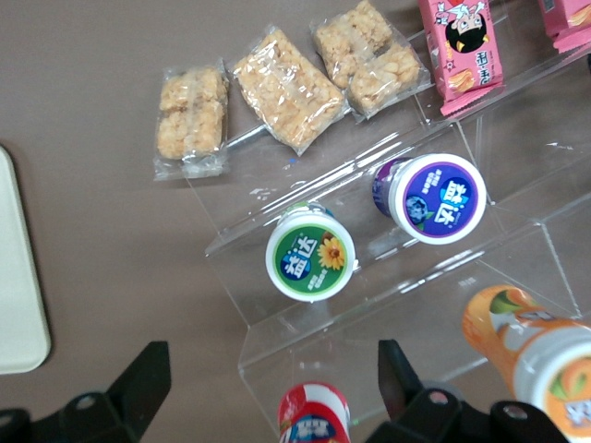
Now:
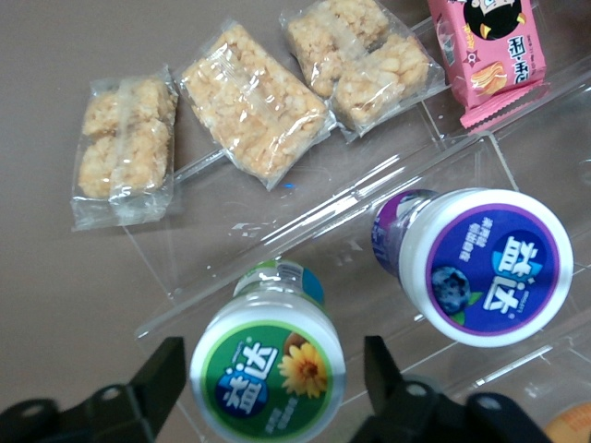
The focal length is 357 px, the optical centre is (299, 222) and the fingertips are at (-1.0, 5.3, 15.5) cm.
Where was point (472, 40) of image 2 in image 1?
[450, 52]
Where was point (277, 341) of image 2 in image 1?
[317, 235]
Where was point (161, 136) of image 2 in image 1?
[219, 113]
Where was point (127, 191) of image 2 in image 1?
[196, 153]
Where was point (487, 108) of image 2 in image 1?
[460, 101]
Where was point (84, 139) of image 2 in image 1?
[162, 113]
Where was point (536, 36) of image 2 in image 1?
[496, 51]
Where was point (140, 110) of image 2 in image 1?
[204, 92]
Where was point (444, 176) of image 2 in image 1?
[424, 149]
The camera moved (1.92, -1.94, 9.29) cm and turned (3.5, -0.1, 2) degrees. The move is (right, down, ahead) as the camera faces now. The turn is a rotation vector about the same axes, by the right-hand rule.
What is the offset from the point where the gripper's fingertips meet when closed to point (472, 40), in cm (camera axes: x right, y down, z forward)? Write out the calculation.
In image 1: (450, 52)
Lens distortion: small
Corrected for the turn = (450, 52) rotated by (-3.5, 0.1, -2) degrees = (441, 73)
Shift in y = 73 - 40 = 33 px
Pixels from centre = 73 - 222 = -149 px
Depth = (focal length * move down - pixels from centre * move ahead) / shift = (357 * (-1.94) - (-149) * 9.29) / 33 = (-692.58 - (-1384.21)) / 33 = 691.63 / 33 = 21.0 cm
Right of the camera: about 10.3 cm
Down from the camera: about -10.9 cm
From the fingertips = (right, down, depth) - fingertips = (10.3, -10.9, 21.0) - (-1.0, 5.3, 15.5) = (11.3, -16.2, 5.5) cm
Would the fingertips close on that exact spot? no
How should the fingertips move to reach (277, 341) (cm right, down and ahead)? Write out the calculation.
In image 1: (317, 235)
Lens distortion: small
Corrected for the turn = (317, 235) rotated by (-3.5, 0.1, -2) degrees = (319, 256)
Shift in y = 256 - 341 = -85 px
Pixels from centre = 256 - 222 = 34 px
Depth = (focal length * move down - pixels from centre * move ahead) / shift = (357 * (-1.94) - 34 * 9.29) / (-85) = (-692.58 - 315.86) / (-85) = -1008.44 / (-85) = 11.9 cm
Right of the camera = (x - centre x) * depth / focal length = (277 - 299) * 11.9 / 357 = -0.7 cm
Down from the camera = (y - centre y) * depth / focal length = (341 - 222) * 11.9 / 357 = 4.0 cm
From the fingertips = (right, down, depth) - fingertips = (-0.7, 4.0, 11.9) - (-1.0, 5.3, 15.5) = (0.3, -1.3, -3.6) cm
Would the fingertips close on that exact spot? maybe
